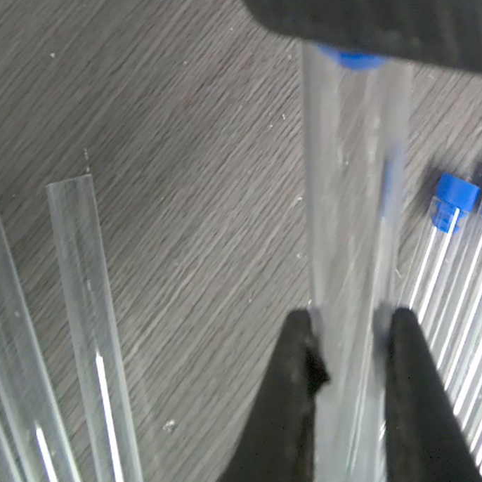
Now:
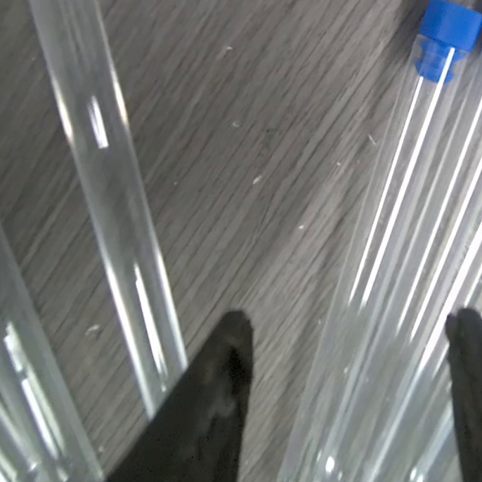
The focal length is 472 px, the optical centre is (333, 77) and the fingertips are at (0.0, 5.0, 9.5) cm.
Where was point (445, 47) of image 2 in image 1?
[453, 207]
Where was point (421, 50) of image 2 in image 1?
[436, 208]
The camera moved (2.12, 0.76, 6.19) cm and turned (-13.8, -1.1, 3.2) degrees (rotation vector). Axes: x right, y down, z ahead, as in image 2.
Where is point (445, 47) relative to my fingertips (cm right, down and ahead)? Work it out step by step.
In image 1: (453, 207)
Lens distortion: small, but non-square pixels can throw off triangulation
Estimated depth ≈ 12.7 cm
Right of the camera = (x − centre x) × depth ÷ focal length = (445 − 333) × 12.7 ÷ 472 = 3.0 cm
Down from the camera = (y − centre y) × depth ÷ focal length = (47 − 77) × 12.7 ÷ 472 = -0.8 cm
Offset = (right, down, depth) − fingertips = (3.0, -0.8, 12.7) − (0.0, 5.0, 9.5) = (3.0, -5.8, 3.2) cm
Would the fingertips close on that exact spot? no
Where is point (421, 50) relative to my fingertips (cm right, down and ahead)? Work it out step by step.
In image 1: (436, 208)
Lens distortion: small, but non-square pixels can throw off triangulation
Estimated depth ≈ 13.2 cm
Right of the camera = (x − centre x) × depth ÷ focal length = (421 − 333) × 13.2 ÷ 472 = 2.5 cm
Down from the camera = (y − centre y) × depth ÷ focal length = (50 − 77) × 13.2 ÷ 472 = -0.8 cm
Offset = (right, down, depth) − fingertips = (2.5, -0.8, 13.2) − (0.0, 5.0, 9.5) = (2.5, -5.8, 3.7) cm
Would the fingertips close on that exact spot? no
